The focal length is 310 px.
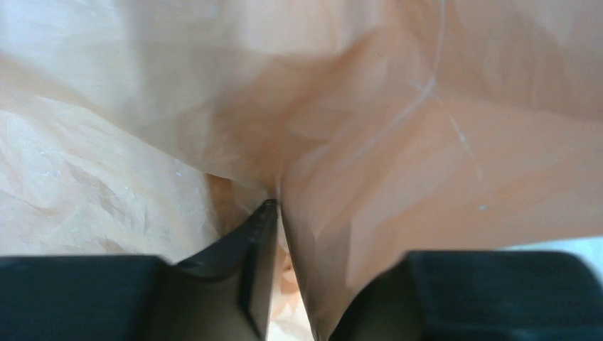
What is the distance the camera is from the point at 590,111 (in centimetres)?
16.0

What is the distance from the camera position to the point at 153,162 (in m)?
0.13

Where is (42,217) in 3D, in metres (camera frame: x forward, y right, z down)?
(0.131, -0.112, 0.020)

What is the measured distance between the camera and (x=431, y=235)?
0.17 meters

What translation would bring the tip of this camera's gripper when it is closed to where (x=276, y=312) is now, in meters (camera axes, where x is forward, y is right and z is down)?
(0.017, -0.010, 0.059)

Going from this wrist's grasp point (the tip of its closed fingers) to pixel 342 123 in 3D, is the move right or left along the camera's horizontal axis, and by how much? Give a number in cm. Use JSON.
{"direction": "right", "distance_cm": 2.2}

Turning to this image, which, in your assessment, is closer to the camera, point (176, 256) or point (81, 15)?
point (81, 15)

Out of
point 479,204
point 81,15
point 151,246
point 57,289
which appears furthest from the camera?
point 479,204

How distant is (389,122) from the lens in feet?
0.48

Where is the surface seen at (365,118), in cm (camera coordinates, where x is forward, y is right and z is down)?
(14.6, 3.1, -2.5)

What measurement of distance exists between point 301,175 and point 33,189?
0.11 meters

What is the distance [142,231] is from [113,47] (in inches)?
3.01

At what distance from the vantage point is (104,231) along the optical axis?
0.438 ft

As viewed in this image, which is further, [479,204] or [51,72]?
[479,204]

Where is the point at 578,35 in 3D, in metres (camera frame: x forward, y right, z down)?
(0.145, 0.132, -0.065)

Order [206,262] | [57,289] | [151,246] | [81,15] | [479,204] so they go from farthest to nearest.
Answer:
[479,204] → [151,246] → [81,15] → [206,262] → [57,289]

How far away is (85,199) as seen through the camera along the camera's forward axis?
0.425ft

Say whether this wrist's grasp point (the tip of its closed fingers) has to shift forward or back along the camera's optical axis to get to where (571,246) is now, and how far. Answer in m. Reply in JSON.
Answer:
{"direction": "forward", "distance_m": 0.031}

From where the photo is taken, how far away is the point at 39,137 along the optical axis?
0.404 ft

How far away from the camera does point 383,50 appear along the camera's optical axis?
13.5 cm

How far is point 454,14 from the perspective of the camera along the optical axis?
0.447ft

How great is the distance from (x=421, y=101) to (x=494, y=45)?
0.141ft

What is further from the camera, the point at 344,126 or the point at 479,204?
the point at 479,204

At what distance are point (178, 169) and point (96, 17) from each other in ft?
0.21

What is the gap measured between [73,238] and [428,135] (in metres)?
0.17

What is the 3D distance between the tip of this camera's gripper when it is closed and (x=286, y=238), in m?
0.02

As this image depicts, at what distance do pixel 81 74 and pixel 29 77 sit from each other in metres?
0.02
